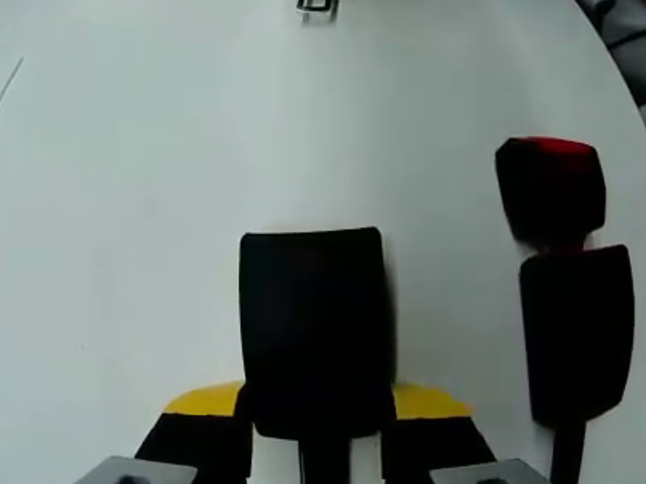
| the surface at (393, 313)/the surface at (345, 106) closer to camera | the surface at (393, 313) |
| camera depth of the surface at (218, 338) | 5.4 inches |
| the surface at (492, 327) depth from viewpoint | 5.2 inches |
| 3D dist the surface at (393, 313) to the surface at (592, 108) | 7.4 inches |
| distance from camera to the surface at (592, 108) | 6.2 inches |
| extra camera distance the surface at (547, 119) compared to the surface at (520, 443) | 1.6 inches |
